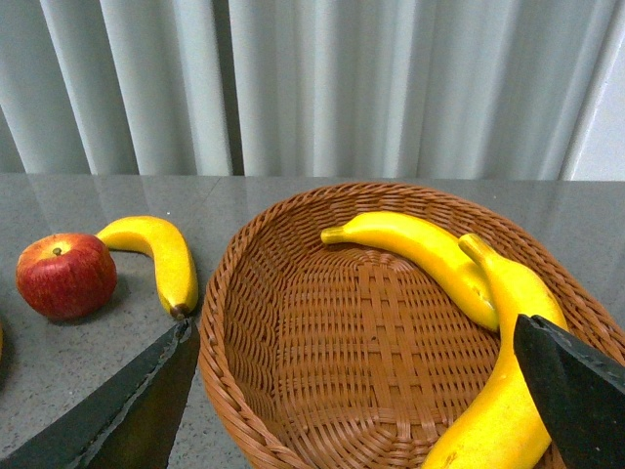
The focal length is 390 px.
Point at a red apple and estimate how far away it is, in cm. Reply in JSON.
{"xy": [65, 273], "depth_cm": 30.1}
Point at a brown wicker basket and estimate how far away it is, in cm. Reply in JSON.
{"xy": [342, 361], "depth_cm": 27.5}
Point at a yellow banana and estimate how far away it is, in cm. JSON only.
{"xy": [148, 234], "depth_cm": 39.0}
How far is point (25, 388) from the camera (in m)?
0.27
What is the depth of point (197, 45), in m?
0.54
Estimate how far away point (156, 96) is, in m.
0.59
